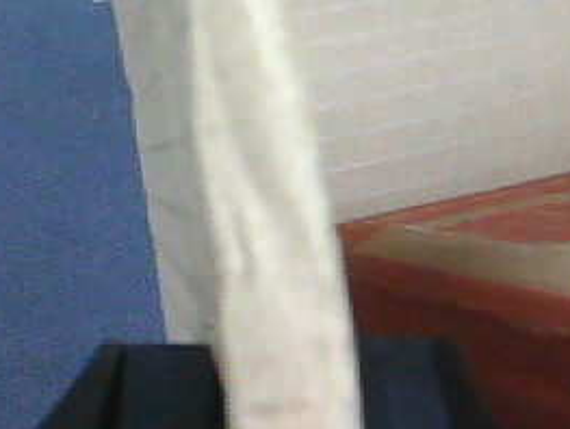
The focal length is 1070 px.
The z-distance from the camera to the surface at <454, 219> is 23 cm.
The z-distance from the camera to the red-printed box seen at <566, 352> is 16 cm.
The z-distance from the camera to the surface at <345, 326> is 8 cm.
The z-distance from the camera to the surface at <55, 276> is 53 cm.
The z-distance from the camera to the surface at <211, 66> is 8 cm.
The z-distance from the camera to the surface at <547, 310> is 16 cm.
